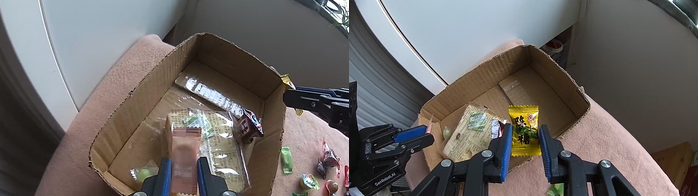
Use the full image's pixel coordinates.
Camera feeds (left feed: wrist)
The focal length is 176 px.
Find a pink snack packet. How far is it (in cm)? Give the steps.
Location: (185, 158)
Edge pixels: (183, 194), (186, 127)
Size in the image = sqrt((186 - 183)^2 + (194 - 127)^2) = 67 px
Actual size ≈ 4.8 cm
Distance = focal length * actual size / size in the image = 176 * 4.8 / 67 = 12.6 cm
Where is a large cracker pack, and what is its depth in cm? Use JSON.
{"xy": [221, 147], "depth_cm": 18.6}
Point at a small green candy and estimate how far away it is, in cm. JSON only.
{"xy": [144, 172], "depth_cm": 17.5}
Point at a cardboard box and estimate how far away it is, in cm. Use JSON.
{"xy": [142, 96], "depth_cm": 19.2}
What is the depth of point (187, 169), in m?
0.12
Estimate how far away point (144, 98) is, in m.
0.20
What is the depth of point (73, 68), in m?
0.17
